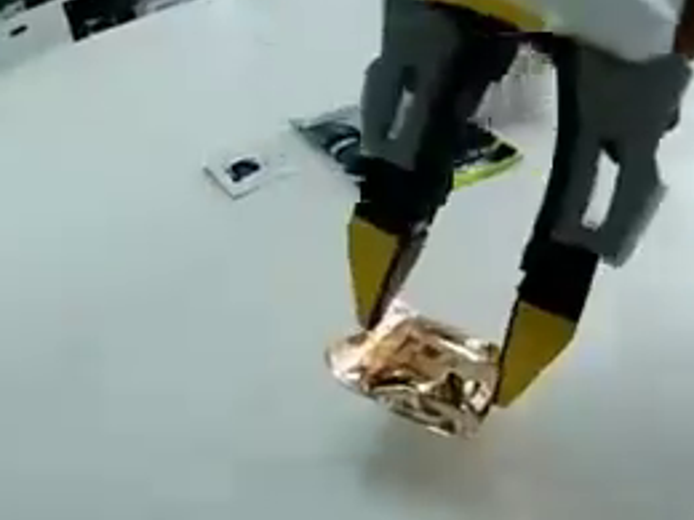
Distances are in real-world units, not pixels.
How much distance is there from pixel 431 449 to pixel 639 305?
0.469ft

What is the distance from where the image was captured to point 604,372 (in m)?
0.237

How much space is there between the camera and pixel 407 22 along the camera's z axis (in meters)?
0.161

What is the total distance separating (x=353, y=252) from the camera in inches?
7.99

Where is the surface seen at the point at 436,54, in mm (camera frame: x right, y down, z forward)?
(27, -62, 160)

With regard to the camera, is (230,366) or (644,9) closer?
(644,9)

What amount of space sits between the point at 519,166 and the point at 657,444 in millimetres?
226

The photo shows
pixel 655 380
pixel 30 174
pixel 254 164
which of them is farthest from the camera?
pixel 30 174

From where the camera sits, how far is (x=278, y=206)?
0.368 meters

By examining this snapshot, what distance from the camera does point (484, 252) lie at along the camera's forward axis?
31.1cm

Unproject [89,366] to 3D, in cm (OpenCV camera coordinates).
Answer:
(-13.8, 5.3, 27.4)

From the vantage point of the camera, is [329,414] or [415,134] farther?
[329,414]

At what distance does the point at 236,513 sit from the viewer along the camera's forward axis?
0.201 m

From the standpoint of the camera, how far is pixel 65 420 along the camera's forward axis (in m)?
0.247

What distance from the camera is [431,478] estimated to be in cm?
20.6

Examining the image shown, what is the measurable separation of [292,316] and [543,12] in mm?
220

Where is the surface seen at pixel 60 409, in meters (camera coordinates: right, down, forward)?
(-0.147, 0.071, 0.252)

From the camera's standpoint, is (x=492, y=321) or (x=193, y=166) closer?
(x=492, y=321)

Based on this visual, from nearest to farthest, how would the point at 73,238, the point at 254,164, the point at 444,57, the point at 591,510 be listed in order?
1. the point at 444,57
2. the point at 591,510
3. the point at 73,238
4. the point at 254,164

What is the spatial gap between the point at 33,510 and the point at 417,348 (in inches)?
7.32

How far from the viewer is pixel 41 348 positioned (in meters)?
0.290

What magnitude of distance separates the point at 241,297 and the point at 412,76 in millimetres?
172

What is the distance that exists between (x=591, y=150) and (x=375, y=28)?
620 millimetres
